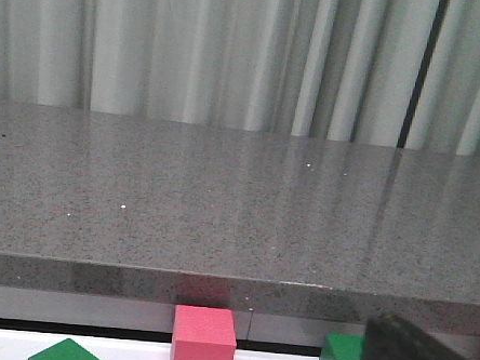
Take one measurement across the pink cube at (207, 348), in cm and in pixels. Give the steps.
Physical size ≈ 5.9 cm
Edges: (172, 346), (233, 351)
Apparent size = √((233 - 172)² + (351 - 346)²) = 61 px
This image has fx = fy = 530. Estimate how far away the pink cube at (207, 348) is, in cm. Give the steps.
Distance = focal length · physical size / apparent size = 530 · 5.9 / 61 = 51.3 cm
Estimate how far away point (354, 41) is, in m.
1.08
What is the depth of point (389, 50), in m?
1.09
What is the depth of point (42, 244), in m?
0.57
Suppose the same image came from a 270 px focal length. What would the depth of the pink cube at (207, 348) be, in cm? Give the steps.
Distance = focal length · physical size / apparent size = 270 · 5.9 / 61 = 26.1 cm
